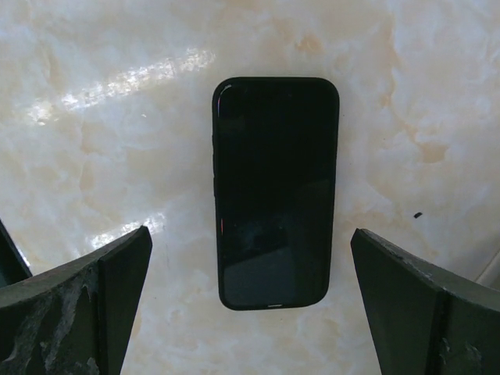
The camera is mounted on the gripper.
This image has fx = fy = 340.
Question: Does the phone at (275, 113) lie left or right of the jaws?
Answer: Right

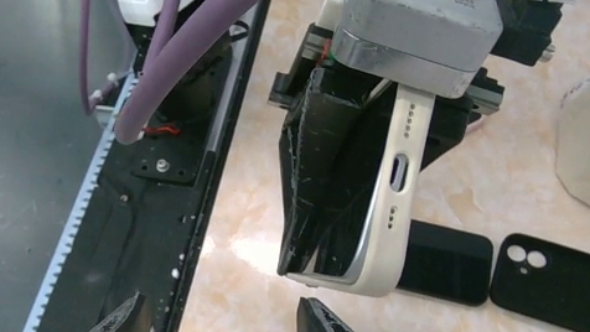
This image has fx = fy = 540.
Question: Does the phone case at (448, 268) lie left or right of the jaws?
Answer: Right

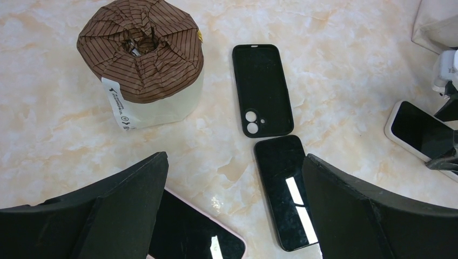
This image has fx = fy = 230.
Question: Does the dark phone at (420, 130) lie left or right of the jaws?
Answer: Right

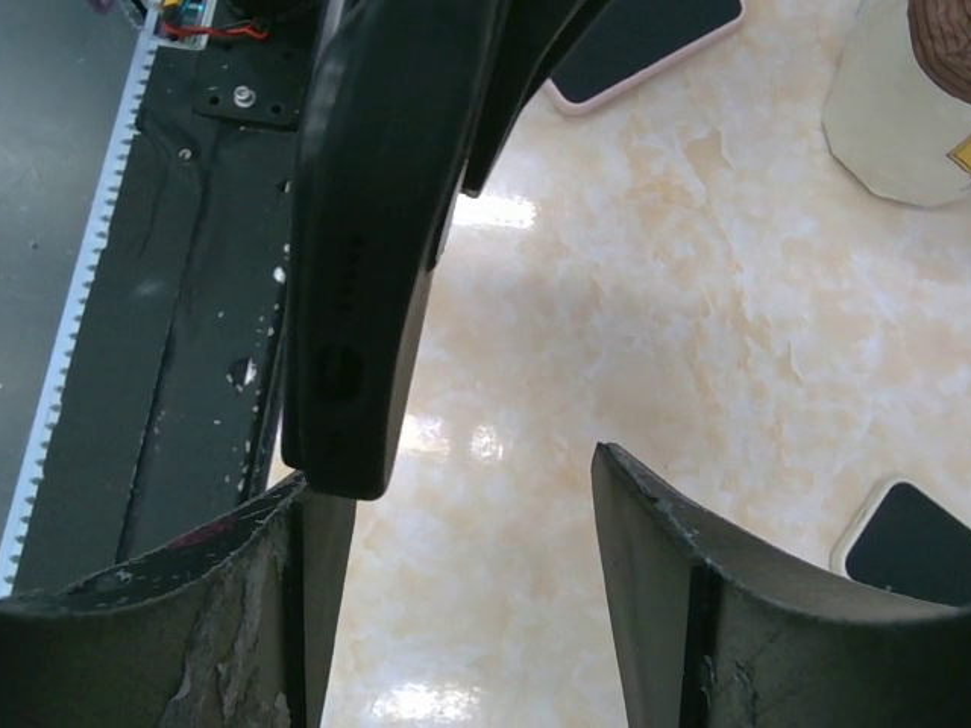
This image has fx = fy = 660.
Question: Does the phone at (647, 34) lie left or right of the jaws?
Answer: Right

